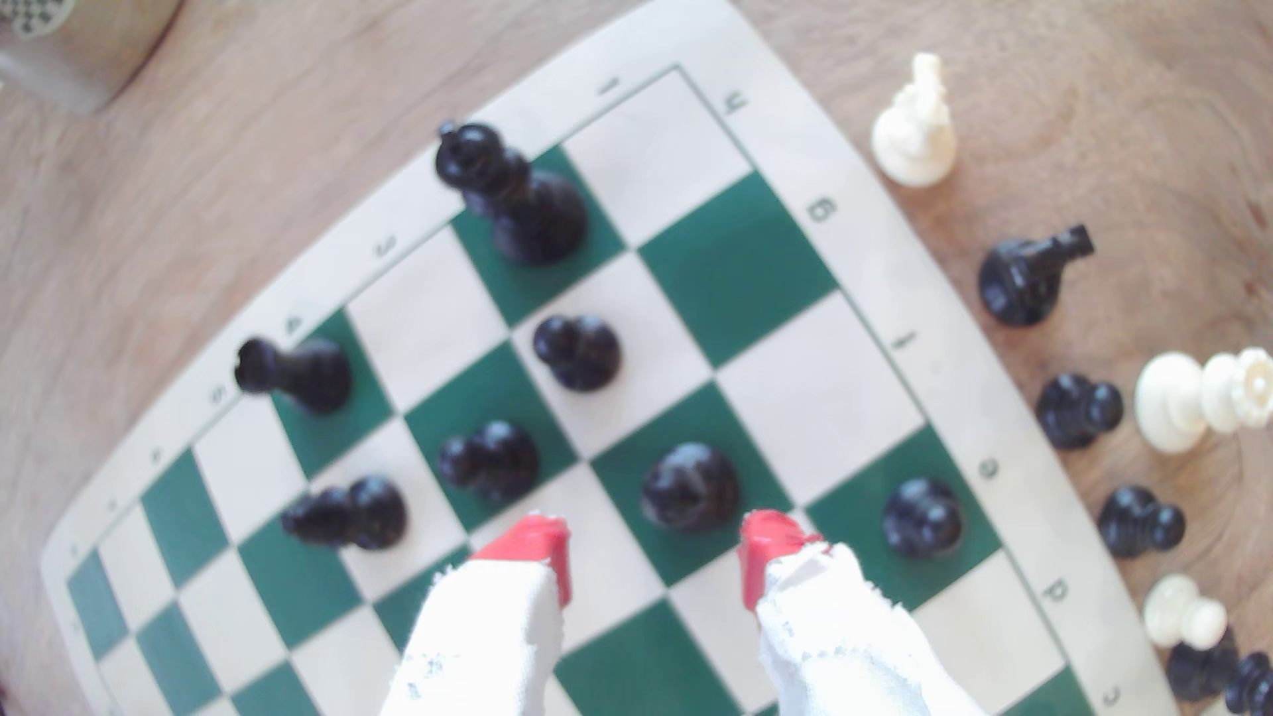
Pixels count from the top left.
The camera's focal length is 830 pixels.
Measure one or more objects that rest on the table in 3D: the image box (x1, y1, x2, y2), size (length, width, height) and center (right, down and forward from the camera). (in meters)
white chess piece: [1143, 573, 1228, 650]; [0.019, 0.016, 0.029]; [0.134, 0.063, 0.149] m
white chess piece: [871, 53, 957, 188]; [0.019, 0.019, 0.038]; [0.065, -0.054, 0.175] m

